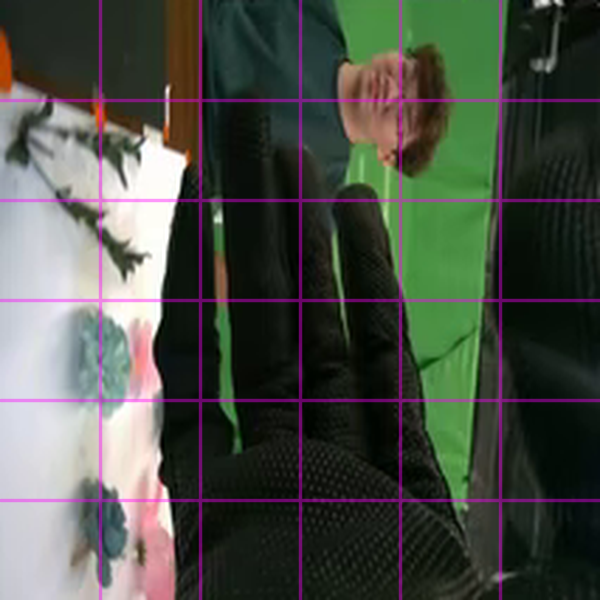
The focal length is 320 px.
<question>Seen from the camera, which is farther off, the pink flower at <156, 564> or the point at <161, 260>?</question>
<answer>The point at <161, 260></answer>
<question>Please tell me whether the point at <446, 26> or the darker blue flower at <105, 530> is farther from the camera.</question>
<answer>The point at <446, 26></answer>
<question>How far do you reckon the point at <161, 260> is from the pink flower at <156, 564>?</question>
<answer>About 0.186m</answer>
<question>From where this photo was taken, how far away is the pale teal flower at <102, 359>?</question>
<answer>About 0.234m</answer>
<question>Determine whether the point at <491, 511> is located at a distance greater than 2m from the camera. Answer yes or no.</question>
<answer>Yes</answer>
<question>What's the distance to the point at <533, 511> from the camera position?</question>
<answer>About 2.159m</answer>
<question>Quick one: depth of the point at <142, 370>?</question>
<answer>About 0.333m</answer>
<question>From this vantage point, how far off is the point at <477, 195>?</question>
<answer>About 1.509m</answer>
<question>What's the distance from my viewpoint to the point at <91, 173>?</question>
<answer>About 0.250m</answer>
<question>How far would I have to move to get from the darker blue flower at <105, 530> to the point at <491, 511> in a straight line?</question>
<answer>About 3.037m</answer>
